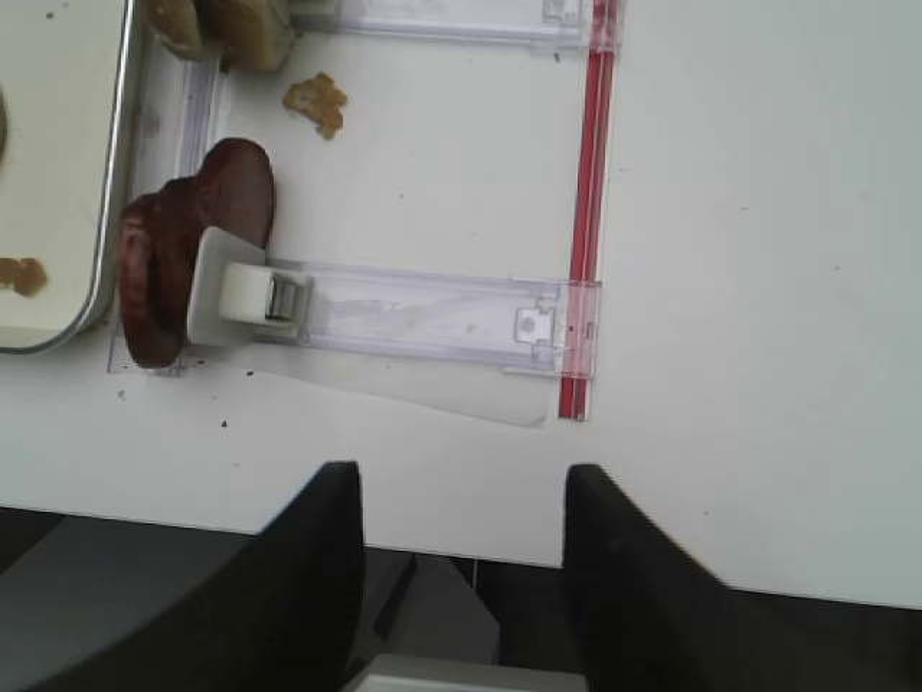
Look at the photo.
left-right and up-down from the gripper axis to the crumb @ 314,97: left: 6.0 cm and up: 5.4 cm
forward gap from the jaw tips along the tool axis to the crumb @ 314,97: 20.6 cm
